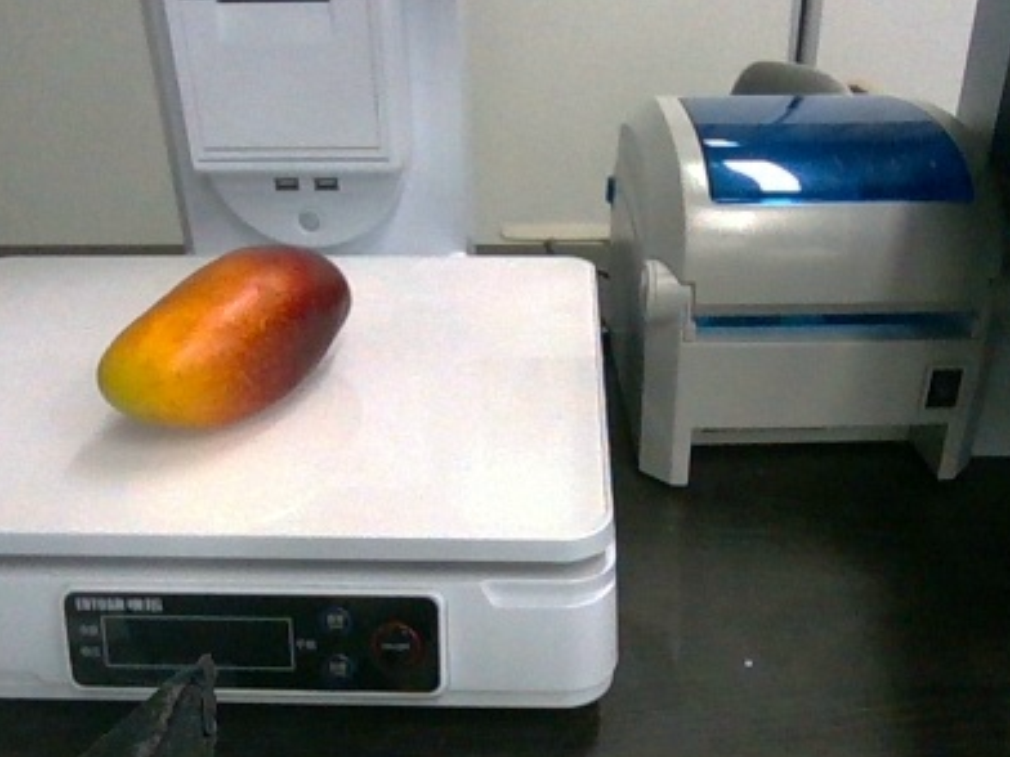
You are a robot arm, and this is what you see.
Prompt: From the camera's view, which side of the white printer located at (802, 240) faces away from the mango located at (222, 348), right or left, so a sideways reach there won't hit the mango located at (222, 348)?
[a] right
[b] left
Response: a

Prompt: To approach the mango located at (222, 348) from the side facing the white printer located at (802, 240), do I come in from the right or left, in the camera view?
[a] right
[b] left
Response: a

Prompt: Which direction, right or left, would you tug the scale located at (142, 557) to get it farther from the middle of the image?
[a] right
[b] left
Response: b

